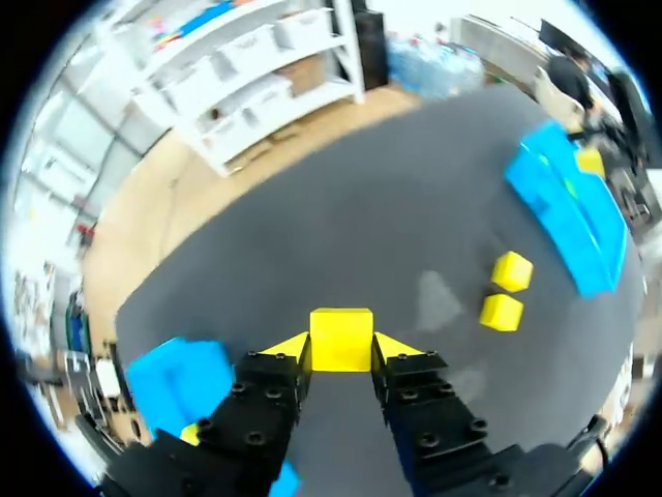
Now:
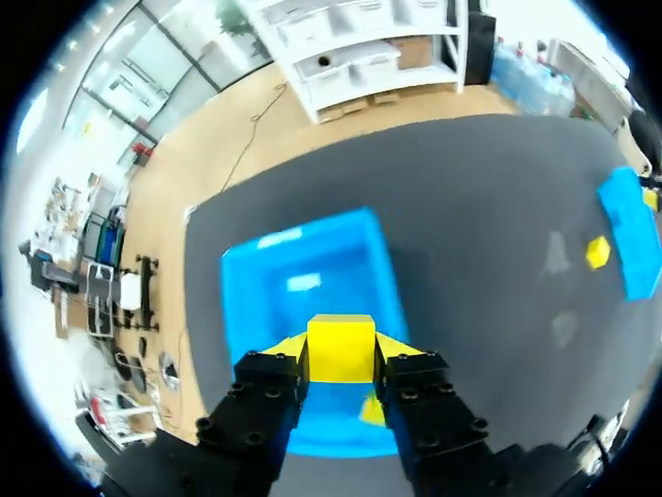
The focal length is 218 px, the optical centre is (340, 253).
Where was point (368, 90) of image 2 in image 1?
[268, 129]
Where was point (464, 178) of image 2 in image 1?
[285, 249]
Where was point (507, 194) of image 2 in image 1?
[340, 249]
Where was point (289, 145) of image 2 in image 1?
[205, 205]
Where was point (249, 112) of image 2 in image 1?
[168, 176]
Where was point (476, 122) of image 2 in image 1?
[308, 163]
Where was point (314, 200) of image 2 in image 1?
[173, 305]
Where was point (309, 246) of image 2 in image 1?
[168, 355]
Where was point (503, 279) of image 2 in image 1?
hidden
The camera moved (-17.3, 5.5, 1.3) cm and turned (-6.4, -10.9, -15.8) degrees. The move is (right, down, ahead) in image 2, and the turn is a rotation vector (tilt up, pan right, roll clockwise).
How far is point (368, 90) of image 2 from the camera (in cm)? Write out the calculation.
Same point in image 1: (268, 129)
Lens distortion: too large to triangulate
Depth ≈ 108.5 cm
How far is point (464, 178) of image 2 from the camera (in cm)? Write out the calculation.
Same point in image 1: (285, 249)
Lens distortion: too large to triangulate
Depth ≈ 24.1 cm
